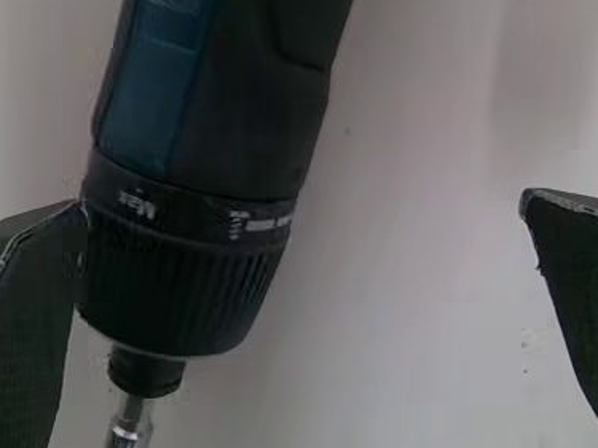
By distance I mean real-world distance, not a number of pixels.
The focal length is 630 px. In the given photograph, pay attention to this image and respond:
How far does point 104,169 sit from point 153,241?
1.5 cm

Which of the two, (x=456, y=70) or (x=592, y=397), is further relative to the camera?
(x=456, y=70)

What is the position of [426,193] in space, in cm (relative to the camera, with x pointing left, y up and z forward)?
(-2.7, 0.7, 13.6)

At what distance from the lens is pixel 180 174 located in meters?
0.11

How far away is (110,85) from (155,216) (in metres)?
0.02

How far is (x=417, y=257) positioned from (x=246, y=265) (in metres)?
0.04

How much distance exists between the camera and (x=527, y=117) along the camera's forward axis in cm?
13.1

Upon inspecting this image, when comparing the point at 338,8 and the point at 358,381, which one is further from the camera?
the point at 358,381

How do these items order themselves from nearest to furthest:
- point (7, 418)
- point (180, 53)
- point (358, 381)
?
1. point (7, 418)
2. point (180, 53)
3. point (358, 381)

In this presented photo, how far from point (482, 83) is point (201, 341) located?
0.08m

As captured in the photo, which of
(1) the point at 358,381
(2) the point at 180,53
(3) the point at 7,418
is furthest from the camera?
(1) the point at 358,381

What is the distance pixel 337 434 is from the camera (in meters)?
0.15

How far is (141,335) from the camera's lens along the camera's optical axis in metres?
0.12

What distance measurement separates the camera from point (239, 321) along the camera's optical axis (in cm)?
12.3

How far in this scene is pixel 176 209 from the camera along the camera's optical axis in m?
0.11

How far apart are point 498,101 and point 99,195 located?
8.2 centimetres

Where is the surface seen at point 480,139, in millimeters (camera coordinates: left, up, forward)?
(-38, 18, 133)

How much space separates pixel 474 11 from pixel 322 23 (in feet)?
0.12

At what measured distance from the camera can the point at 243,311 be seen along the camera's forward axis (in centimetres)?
12.2

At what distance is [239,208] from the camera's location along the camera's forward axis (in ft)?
0.36

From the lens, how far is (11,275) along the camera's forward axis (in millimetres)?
71

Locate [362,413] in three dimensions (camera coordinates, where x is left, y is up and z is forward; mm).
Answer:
(-15, -44, 153)

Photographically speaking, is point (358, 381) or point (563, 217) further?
point (358, 381)
